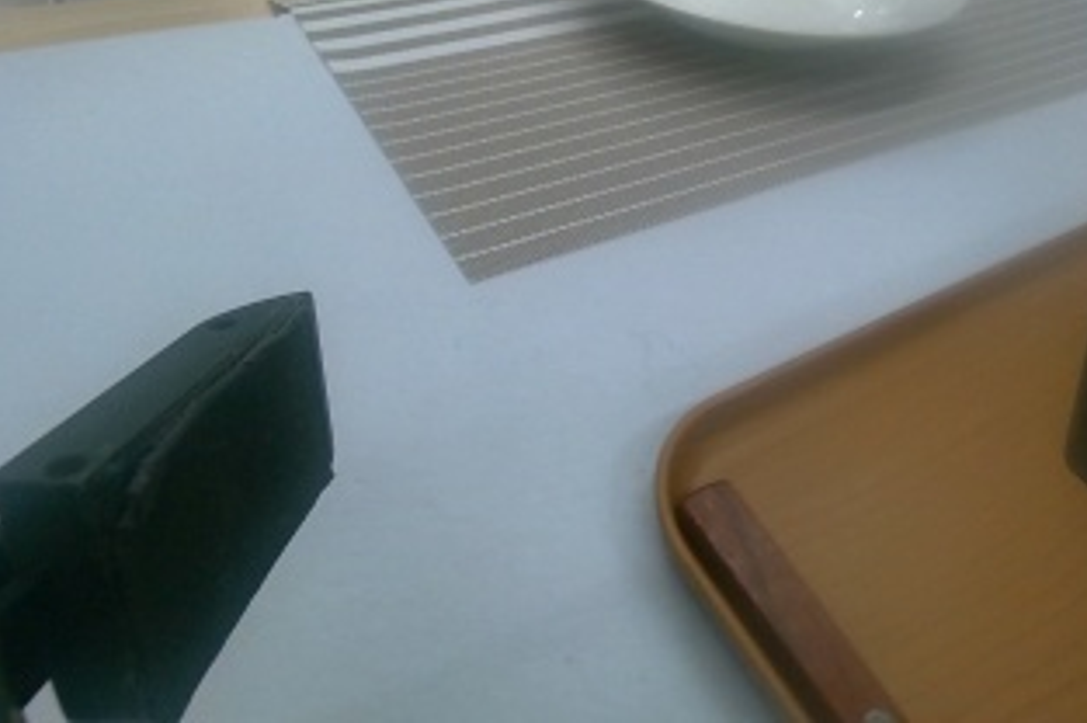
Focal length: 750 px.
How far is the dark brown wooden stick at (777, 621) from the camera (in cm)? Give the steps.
Actual span ≈ 1.6 cm
Edge pixels: (756, 637), (812, 595)
Apparent span = sqrt((812 - 756)^2 + (637 - 595)^2) = 70 px
Distance from the camera = focal length * actual span / apparent span = 750 * 1.6 / 70 = 17.1 cm
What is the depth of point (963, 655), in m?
0.172
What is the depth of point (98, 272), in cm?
23.9
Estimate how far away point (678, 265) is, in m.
0.263
